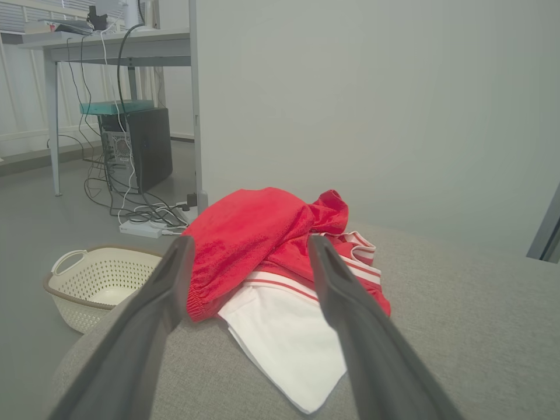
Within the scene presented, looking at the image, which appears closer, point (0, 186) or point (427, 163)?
point (427, 163)

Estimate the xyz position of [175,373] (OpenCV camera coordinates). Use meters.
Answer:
(-0.088, 0.139, 0.238)

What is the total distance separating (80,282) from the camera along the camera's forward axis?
0.796 m

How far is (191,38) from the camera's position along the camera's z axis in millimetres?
786

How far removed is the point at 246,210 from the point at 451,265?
0.943 feet

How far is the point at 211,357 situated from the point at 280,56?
710mm

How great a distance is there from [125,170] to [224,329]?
5.042 ft

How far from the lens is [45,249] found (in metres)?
1.023

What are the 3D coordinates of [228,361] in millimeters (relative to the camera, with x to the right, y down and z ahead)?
(-45, 132, 250)

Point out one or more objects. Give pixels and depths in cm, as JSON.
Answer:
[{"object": "garment", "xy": [285, 326], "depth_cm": 27.5}]

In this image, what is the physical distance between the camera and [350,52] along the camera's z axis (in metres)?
0.678

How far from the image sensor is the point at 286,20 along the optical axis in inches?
27.09

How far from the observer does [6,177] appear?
158.4 cm

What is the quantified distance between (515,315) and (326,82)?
23.76 inches

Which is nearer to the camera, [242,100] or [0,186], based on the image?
[242,100]

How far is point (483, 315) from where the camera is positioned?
315mm

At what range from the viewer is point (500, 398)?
0.767 ft
